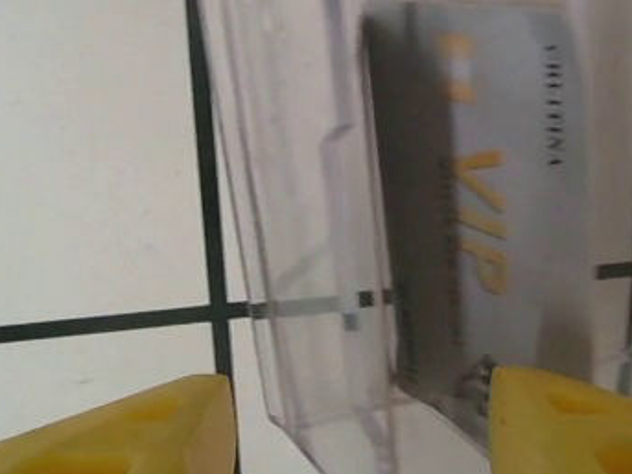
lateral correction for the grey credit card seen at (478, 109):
right
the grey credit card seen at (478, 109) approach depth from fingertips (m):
0.031
